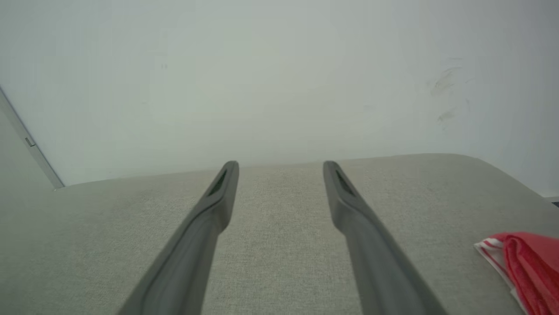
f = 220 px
Query: How far from the camera would you say pixel (248,15) is?
A) 1.12 meters
B) 1.63 meters
C) 0.77 meters
D) 0.53 meters
Result: D
Query: Which is farther from the spot the photo was taken from, pixel (94,175) or pixel (255,259)?
A) pixel (255,259)
B) pixel (94,175)
Result: B
Query: I need to know which is nearer the camera, pixel (145,258) or pixel (68,246).
A) pixel (145,258)
B) pixel (68,246)
Result: A
Query: What's the depth to pixel (198,244)?
A) 0.14 meters
B) 0.07 meters
Result: B
Query: Quick one: depth of pixel (336,176)?
A) 0.03 meters
B) 0.17 meters
C) 0.09 meters
D) 0.05 meters
Result: C
Query: Next, the distance between pixel (198,244) and pixel (336,176).
A) 0.01 meters
B) 0.04 meters
C) 0.02 meters
D) 0.06 meters
Result: D
